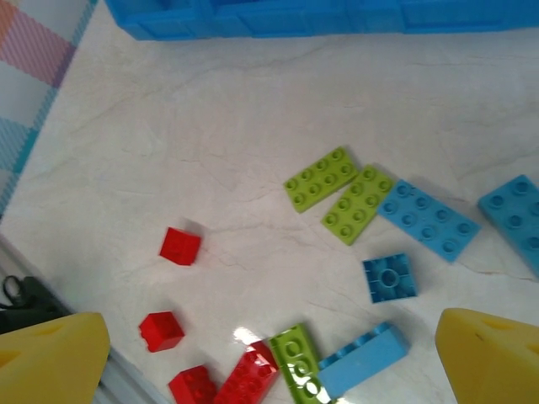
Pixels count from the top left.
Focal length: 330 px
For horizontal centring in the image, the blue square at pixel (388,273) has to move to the left.
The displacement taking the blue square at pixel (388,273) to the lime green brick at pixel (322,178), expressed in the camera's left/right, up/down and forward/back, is 3.9 centimetres left, 7.3 centimetres up and 5.0 centimetres forward.
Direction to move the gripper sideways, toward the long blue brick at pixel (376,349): right.
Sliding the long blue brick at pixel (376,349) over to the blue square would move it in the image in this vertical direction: up.
